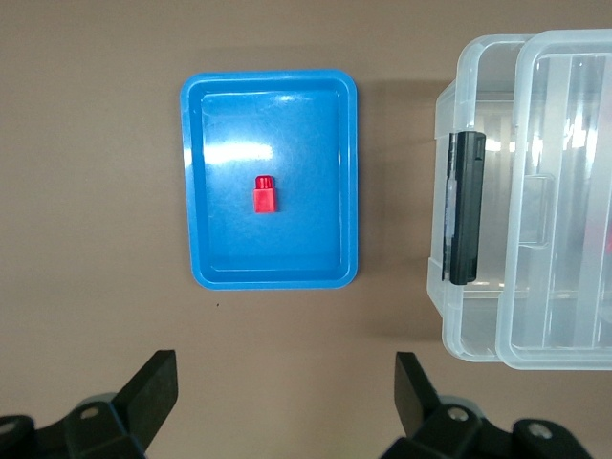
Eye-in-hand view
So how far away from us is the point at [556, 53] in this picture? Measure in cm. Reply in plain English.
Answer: The z-distance from the camera to the point at [556, 53] is 41.6 cm.
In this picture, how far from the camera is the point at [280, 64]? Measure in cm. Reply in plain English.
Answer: The point at [280, 64] lies at roughly 56.8 cm from the camera.
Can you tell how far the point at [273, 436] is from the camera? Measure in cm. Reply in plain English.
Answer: From the viewpoint of this photo, the point at [273, 436] is 67.1 cm away.
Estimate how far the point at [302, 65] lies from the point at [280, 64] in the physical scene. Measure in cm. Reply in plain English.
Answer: A straight line from the point at [280, 64] to the point at [302, 65] would be 3.4 cm long.
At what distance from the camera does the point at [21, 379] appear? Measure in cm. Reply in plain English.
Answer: The camera sees the point at [21, 379] at a depth of 65.7 cm.
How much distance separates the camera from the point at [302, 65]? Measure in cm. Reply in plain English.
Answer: Seen from the camera, the point at [302, 65] lies at a depth of 56.8 cm.
